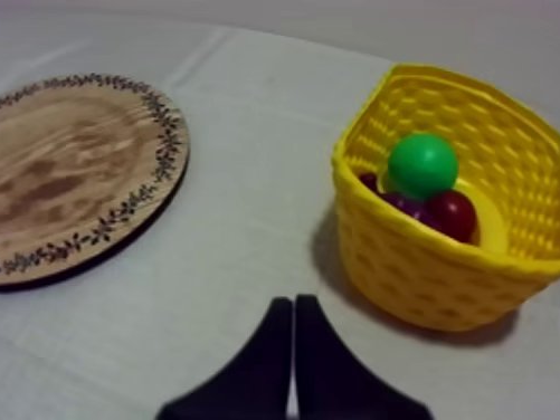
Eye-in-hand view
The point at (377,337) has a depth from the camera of 0.292 metres.
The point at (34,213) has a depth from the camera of 0.331 metres.
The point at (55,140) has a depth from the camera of 0.400 metres.
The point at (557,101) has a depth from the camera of 0.556 metres.
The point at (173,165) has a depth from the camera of 0.374 metres.
